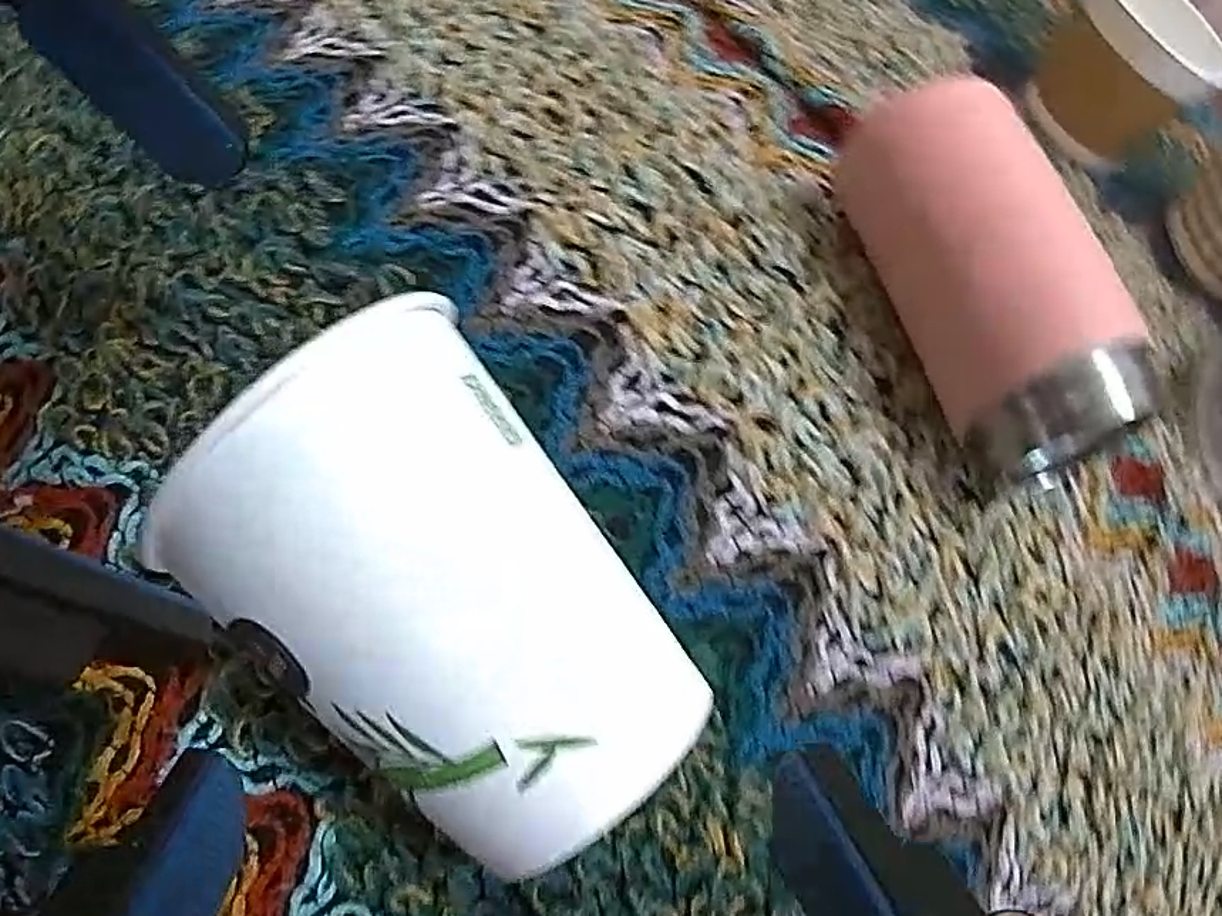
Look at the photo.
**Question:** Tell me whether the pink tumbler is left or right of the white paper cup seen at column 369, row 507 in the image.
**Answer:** Right

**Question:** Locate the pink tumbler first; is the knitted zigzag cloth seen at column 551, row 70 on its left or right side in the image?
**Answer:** Left

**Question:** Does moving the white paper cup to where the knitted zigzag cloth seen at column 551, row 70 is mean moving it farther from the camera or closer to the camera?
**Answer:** Farther

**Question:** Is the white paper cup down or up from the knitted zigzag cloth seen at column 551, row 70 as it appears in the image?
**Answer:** Down

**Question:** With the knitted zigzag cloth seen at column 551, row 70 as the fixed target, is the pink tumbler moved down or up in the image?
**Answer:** Up

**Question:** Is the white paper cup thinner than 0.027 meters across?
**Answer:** No

